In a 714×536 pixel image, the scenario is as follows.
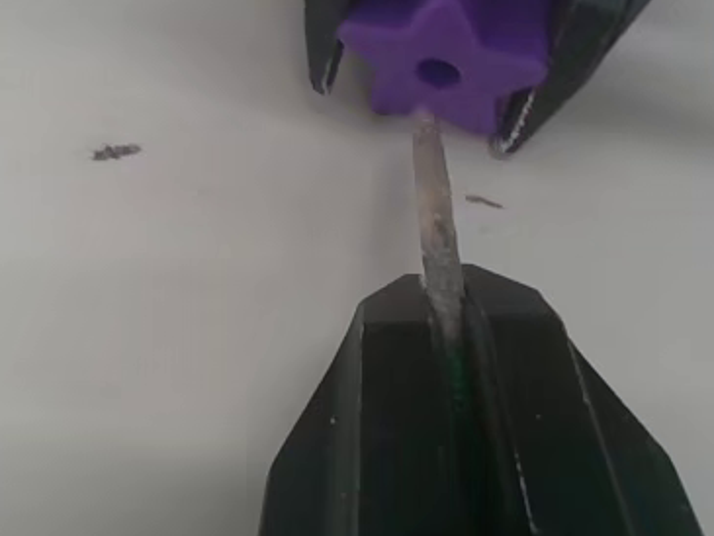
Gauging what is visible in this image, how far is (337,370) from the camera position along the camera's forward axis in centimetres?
7.7

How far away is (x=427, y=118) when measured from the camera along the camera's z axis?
0.422ft

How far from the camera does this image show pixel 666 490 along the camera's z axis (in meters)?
0.06

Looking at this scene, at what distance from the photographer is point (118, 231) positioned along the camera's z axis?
0.385 ft

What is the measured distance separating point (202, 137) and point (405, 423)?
7.5 cm

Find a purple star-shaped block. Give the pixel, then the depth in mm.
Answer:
(448, 53), 114 mm

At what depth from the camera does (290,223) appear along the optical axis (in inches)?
4.73

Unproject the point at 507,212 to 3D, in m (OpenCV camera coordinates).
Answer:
(0.025, -0.009, 0.125)

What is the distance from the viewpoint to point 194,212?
120 mm

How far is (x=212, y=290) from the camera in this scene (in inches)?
4.49

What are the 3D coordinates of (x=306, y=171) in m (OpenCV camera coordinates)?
(-0.008, -0.016, 0.125)

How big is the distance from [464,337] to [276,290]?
0.04 meters

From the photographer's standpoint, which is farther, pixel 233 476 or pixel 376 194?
pixel 376 194

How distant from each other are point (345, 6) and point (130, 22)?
4.5 cm

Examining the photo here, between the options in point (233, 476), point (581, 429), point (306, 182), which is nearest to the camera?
point (581, 429)

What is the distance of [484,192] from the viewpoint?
12.7 cm

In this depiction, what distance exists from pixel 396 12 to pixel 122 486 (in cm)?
7.6

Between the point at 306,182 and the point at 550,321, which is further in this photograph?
the point at 306,182
